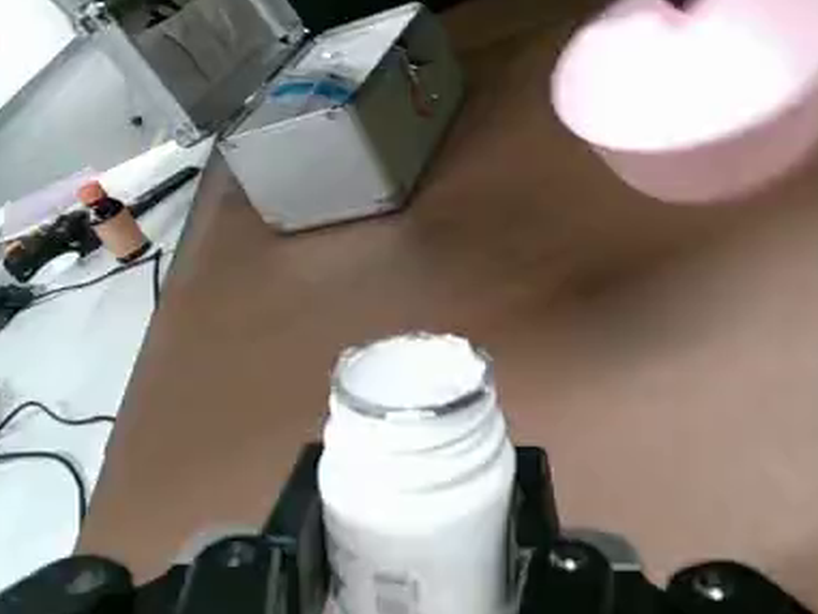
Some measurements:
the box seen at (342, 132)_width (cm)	28
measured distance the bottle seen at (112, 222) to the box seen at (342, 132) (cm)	38
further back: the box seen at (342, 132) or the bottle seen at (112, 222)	bottle
